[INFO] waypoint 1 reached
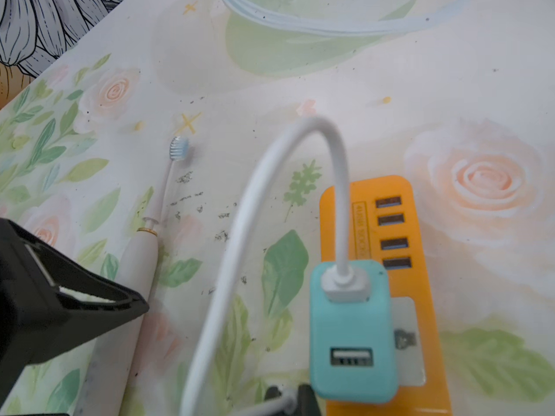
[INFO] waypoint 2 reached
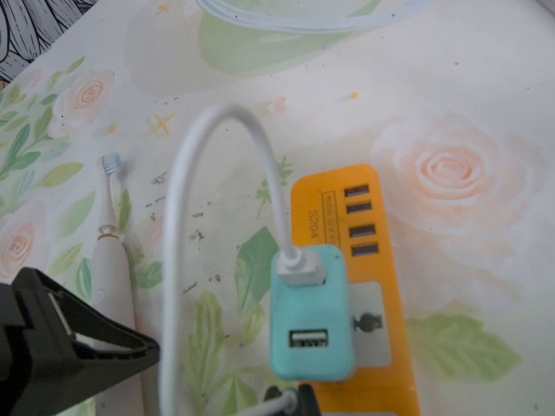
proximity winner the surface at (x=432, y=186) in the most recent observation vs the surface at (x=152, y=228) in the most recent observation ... the surface at (x=432, y=186) in the most recent observation
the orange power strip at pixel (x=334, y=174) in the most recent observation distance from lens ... 16.4 cm
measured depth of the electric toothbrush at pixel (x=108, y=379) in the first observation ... 18.1 cm
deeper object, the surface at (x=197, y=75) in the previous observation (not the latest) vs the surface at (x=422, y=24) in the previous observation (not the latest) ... the surface at (x=197, y=75) in the previous observation (not the latest)
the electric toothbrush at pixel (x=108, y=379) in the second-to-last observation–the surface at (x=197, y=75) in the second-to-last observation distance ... 27.0 cm
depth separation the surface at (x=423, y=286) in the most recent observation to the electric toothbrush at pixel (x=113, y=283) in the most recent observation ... 5.5 cm
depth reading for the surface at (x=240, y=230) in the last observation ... 20.6 cm
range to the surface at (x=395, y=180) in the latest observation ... 18.2 cm
